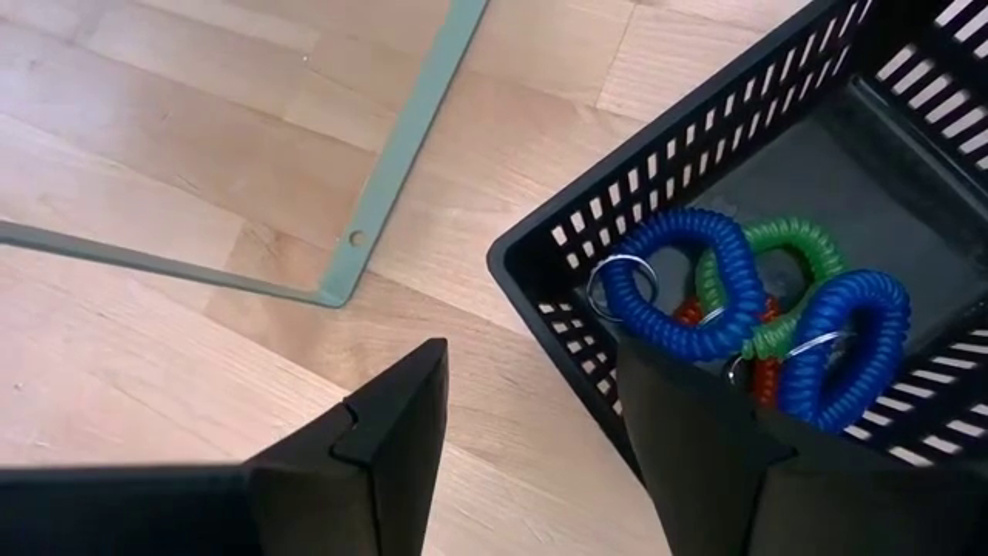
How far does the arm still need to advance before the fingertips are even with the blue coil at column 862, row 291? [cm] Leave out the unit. 3.9
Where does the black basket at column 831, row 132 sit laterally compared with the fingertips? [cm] right by 10.8
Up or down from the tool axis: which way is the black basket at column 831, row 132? up
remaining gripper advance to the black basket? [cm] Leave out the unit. 8.6
